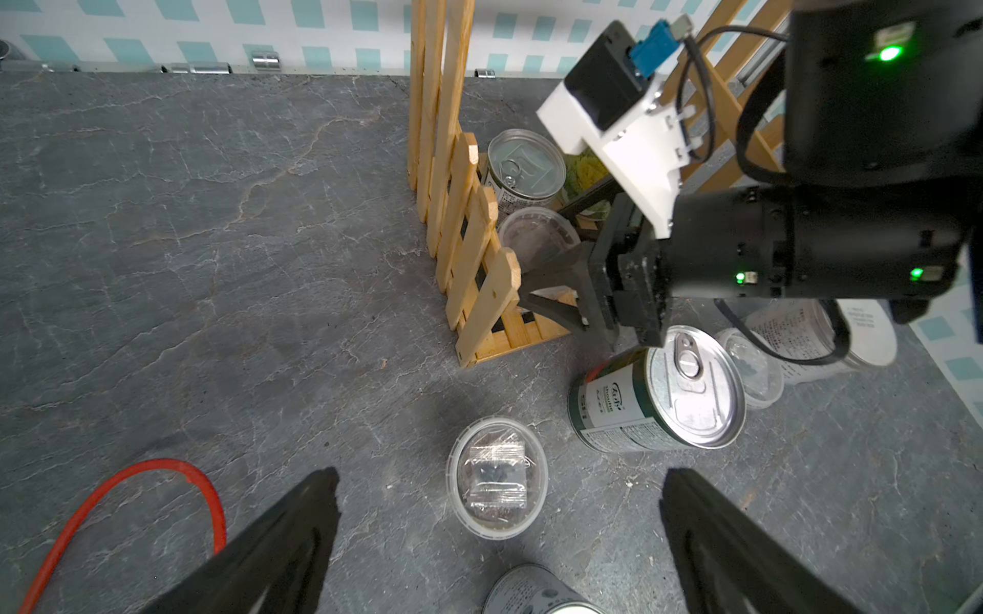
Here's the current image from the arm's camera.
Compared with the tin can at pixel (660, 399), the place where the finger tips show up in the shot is lower.
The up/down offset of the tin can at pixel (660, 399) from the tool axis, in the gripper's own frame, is 0.063 m down.
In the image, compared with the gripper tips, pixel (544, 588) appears lower.
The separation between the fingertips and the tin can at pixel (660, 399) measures 0.158 m.
